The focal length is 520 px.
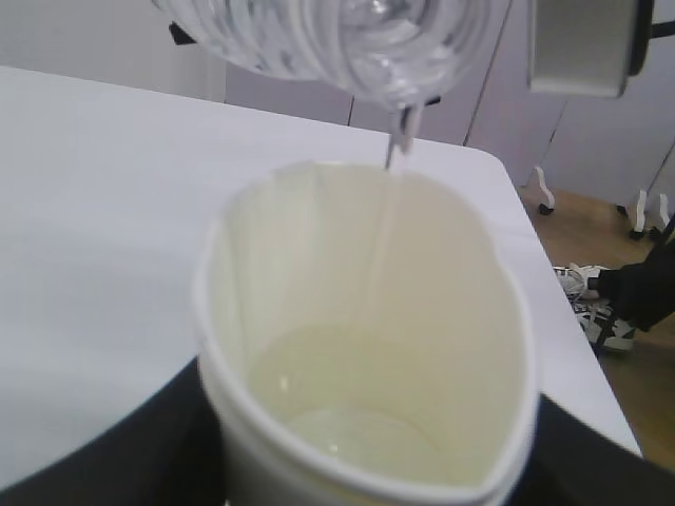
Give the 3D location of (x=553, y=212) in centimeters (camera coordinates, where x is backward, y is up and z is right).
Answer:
(-206.9, 9.3, 85.5)

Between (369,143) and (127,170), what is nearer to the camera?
(127,170)

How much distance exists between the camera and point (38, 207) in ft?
1.06

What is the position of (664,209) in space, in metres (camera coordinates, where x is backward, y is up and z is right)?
(-2.079, 0.106, 1.299)

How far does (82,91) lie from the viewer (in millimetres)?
493

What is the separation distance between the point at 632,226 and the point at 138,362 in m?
2.24

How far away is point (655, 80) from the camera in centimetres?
182.3

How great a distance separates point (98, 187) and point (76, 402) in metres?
0.18

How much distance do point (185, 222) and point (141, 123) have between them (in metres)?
0.17

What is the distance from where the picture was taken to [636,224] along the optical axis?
81.09 inches

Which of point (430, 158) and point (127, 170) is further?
point (430, 158)

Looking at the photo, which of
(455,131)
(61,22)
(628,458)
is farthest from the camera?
(455,131)

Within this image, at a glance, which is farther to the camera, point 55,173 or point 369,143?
point 369,143

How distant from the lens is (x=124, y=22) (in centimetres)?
94.6

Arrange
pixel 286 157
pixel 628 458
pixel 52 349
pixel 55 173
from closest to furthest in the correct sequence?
pixel 628 458 < pixel 52 349 < pixel 55 173 < pixel 286 157

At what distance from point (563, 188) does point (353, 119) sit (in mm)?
946

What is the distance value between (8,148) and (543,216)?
195.2cm

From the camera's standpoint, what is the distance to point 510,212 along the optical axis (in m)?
0.42

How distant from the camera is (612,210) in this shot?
2175 millimetres

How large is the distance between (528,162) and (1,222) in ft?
6.33

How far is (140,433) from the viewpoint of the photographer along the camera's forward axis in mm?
68

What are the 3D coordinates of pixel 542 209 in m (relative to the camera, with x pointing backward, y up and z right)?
(-2.043, 0.104, 0.803)

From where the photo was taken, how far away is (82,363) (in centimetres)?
23.0
